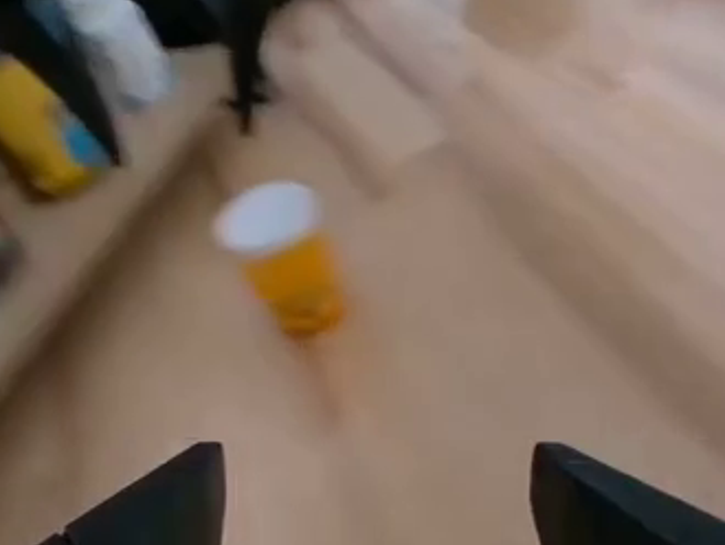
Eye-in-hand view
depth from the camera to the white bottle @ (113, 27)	46.0 cm.
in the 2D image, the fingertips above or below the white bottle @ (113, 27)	Below.
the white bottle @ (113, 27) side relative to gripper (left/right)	Left.
